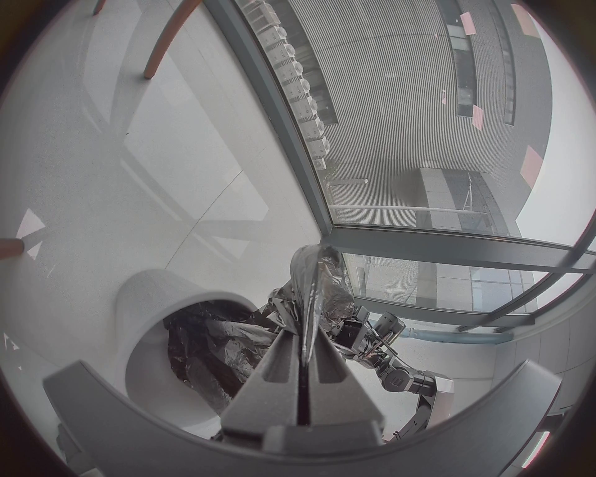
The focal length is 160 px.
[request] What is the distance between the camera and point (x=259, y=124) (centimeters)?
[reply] 47.9 centimeters
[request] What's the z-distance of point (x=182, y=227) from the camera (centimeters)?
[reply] 30.8 centimeters
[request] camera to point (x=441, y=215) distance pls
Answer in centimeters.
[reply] 59.5 centimeters
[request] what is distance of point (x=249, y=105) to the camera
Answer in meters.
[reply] 0.418 meters
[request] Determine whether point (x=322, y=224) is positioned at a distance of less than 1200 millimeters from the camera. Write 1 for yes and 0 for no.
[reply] 1
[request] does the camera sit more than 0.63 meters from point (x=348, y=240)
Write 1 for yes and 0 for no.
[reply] 1
